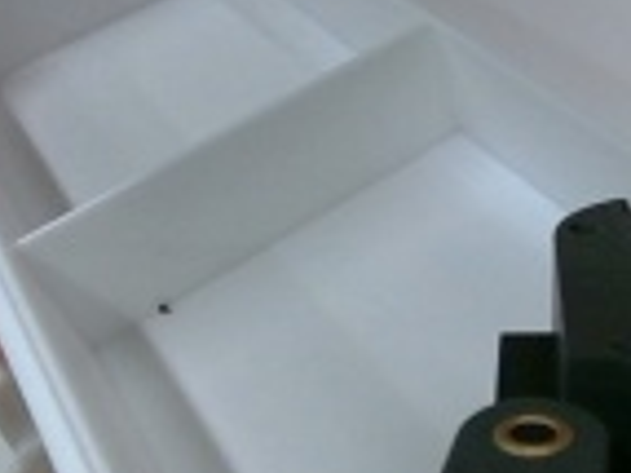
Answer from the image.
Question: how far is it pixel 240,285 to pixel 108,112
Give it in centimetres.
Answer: 7.0 centimetres

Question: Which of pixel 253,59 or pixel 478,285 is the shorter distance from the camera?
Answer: pixel 478,285

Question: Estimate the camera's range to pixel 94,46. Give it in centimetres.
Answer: 25.4 centimetres

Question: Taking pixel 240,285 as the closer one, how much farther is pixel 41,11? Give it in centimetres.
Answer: 6.7 centimetres

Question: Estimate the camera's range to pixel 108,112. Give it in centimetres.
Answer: 23.3 centimetres

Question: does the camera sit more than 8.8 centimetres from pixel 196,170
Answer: yes

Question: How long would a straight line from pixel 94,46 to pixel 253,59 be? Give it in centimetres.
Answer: 4.7 centimetres

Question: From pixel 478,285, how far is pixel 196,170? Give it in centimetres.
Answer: 5.3 centimetres

